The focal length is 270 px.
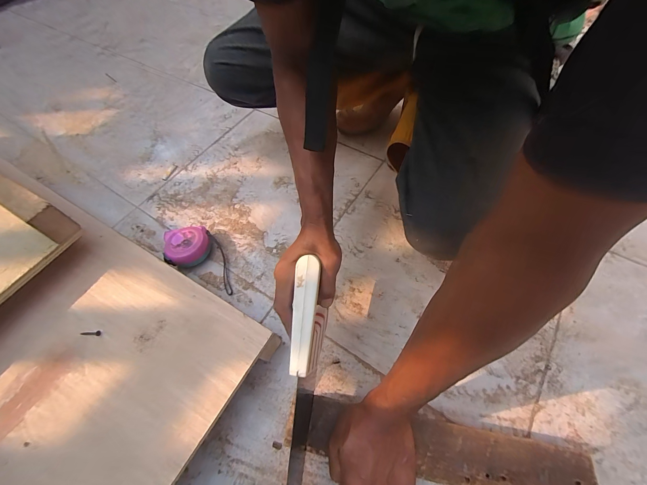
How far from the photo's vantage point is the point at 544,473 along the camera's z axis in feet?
1.011

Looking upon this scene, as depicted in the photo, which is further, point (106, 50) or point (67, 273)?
point (106, 50)

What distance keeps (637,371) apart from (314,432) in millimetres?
469

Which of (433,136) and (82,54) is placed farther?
(82,54)

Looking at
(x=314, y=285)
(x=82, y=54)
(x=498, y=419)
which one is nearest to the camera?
(x=314, y=285)

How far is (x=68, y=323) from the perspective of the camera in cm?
40.5

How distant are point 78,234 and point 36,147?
0.553m

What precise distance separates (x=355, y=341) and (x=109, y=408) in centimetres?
33.9

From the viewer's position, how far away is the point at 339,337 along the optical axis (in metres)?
0.443

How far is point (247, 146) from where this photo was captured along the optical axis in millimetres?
688

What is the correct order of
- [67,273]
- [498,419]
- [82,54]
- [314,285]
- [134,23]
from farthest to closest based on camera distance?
1. [134,23]
2. [82,54]
3. [67,273]
4. [498,419]
5. [314,285]

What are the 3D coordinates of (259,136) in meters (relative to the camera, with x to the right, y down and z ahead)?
(-0.165, -0.274, 0.707)

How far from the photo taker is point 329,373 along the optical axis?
0.415 meters

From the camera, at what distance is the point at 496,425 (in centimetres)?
37.2

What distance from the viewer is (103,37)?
1.061 meters

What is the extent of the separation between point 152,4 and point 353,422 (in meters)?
1.762

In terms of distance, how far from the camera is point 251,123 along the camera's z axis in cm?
74.3

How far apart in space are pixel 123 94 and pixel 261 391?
979 mm

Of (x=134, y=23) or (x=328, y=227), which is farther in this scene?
(x=134, y=23)

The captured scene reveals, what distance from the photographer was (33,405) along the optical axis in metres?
0.352

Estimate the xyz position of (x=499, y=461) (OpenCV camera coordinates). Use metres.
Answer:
(0.203, 0.252, 0.315)

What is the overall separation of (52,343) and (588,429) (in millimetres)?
747

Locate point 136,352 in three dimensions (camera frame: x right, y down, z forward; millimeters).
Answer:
(-258, 152, 379)
